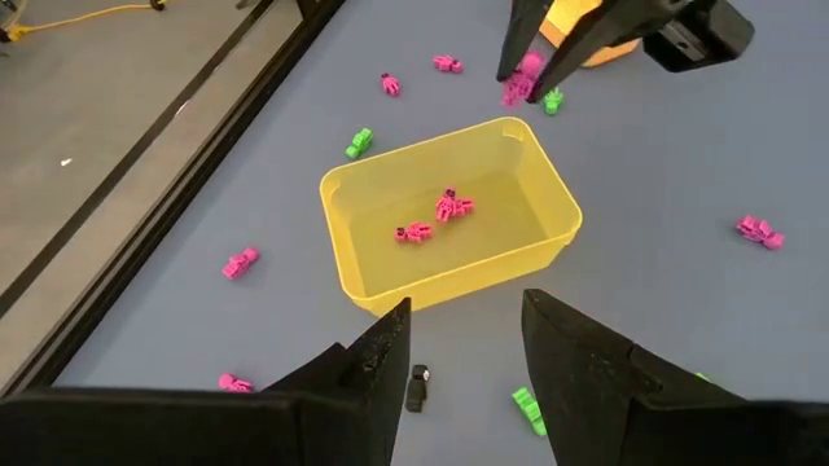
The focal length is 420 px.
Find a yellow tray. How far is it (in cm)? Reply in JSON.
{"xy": [364, 207], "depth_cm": 40.3}
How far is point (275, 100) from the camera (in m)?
0.508
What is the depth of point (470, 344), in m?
0.337
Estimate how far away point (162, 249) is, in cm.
41.6
